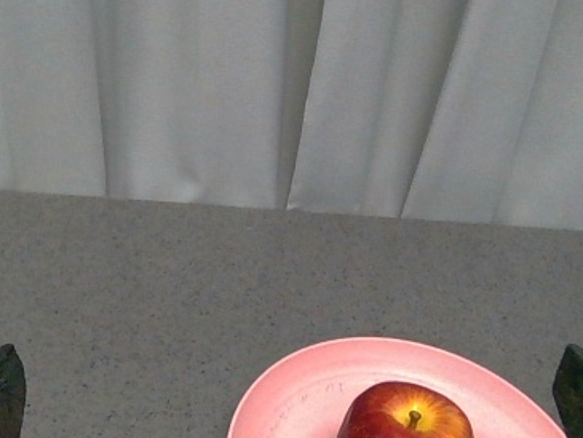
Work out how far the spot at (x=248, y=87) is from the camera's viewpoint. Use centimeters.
Estimated at 64.9 centimeters.
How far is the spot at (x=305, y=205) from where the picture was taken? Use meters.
I'd say 0.725 meters.
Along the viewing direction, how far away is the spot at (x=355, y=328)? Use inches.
Looks like 22.0 inches.
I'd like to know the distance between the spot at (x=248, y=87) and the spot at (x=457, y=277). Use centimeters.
28.1 centimeters or so.
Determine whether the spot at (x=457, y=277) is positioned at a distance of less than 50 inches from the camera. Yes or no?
Yes.
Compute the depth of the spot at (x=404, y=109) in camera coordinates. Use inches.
About 26.5 inches from the camera.
